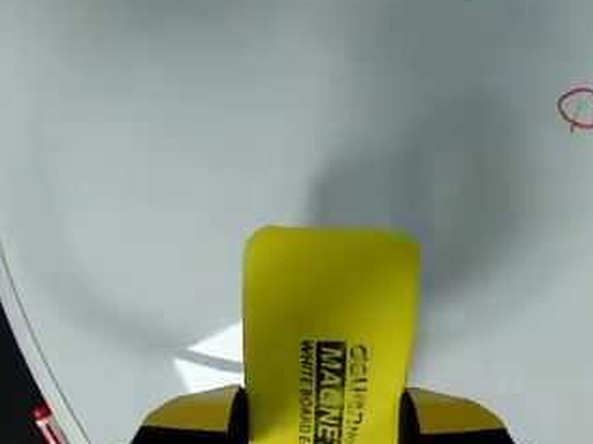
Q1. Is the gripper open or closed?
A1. It is closed around the object between its fingers.

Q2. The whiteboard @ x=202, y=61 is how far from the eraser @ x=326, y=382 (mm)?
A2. Close to 160 millimetres.

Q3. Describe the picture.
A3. A gripper with yellow-tipped fingers holds a yellow whiteboard eraser over a whiteboard that has a red pen mark at the right edge.

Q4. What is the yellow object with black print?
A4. A magnetic whiteboard eraser

